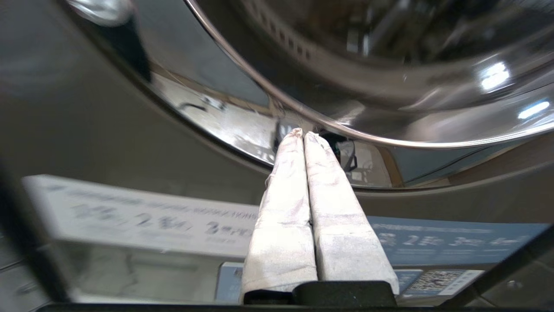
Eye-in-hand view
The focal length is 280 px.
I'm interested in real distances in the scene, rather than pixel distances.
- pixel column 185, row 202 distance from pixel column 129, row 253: 0.11m
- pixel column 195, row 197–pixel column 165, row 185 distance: 0.03m
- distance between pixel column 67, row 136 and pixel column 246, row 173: 0.14m
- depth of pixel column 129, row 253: 0.31m
